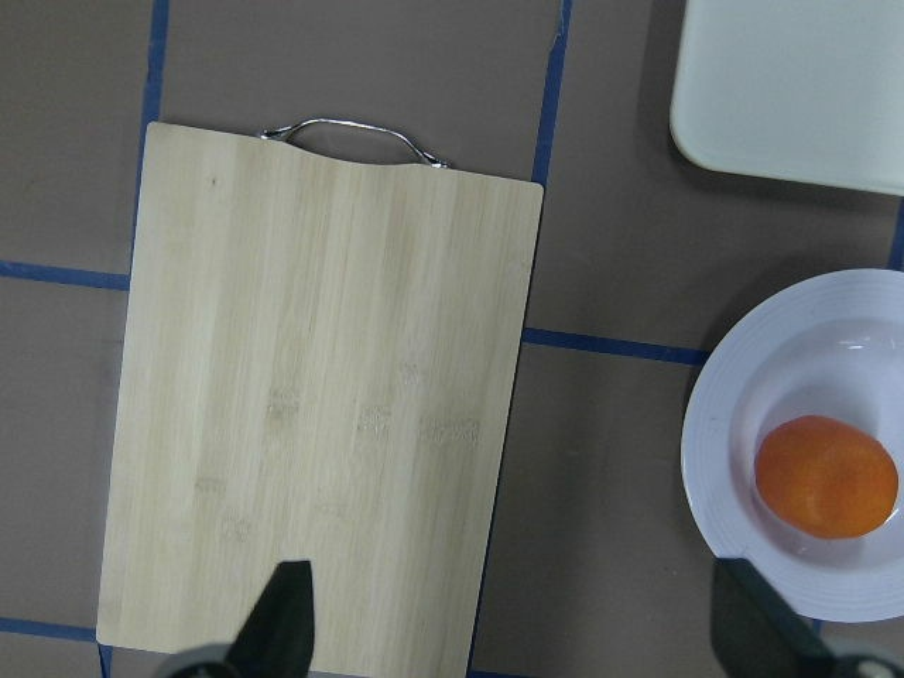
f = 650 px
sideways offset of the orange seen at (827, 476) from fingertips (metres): 0.206 right
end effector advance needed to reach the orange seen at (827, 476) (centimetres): 21.9
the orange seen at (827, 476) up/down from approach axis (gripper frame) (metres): 0.046 down
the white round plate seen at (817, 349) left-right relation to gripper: right
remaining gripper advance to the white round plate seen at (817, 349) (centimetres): 25.7
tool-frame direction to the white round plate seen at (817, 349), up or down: up
